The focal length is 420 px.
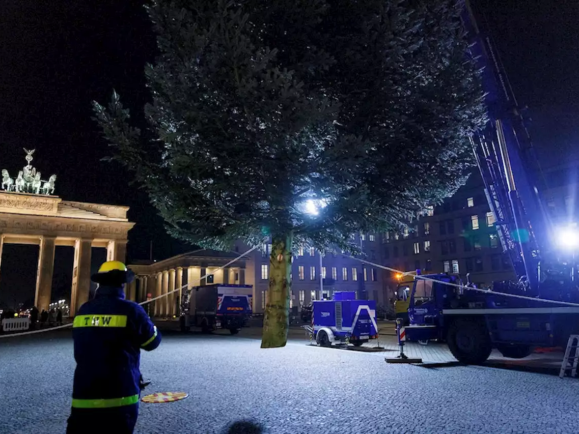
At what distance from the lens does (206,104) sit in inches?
459

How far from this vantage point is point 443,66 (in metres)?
13.2

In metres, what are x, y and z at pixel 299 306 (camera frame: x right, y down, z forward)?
(1.66, 14.60, 69.57)

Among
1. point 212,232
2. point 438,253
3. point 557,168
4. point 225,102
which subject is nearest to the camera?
point 225,102

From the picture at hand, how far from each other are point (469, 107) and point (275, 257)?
7.56 m

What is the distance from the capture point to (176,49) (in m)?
12.4

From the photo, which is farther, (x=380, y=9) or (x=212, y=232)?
(x=212, y=232)

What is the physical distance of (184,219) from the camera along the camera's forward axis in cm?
1421

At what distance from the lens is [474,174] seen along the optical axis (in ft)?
200

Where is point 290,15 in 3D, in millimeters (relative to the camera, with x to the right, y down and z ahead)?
(28, -5718, 12016)

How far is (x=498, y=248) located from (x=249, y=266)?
3773 centimetres

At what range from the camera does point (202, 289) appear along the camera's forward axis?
30.7 meters

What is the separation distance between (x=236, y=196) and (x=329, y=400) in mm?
7870

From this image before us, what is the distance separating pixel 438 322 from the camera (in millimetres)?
13952

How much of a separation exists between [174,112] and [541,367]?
12.2 m

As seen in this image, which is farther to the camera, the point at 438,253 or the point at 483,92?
the point at 438,253

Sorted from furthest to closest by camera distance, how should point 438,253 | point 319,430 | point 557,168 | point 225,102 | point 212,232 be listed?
1. point 438,253
2. point 557,168
3. point 212,232
4. point 225,102
5. point 319,430

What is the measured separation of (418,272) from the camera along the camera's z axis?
585 inches

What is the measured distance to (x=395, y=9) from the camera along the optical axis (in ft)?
38.4

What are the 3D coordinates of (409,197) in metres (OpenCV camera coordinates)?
(4.18, -0.69, 14.86)

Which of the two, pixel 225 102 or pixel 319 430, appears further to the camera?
pixel 225 102

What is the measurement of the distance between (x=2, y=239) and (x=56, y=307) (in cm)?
1406

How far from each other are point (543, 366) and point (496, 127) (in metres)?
6.62
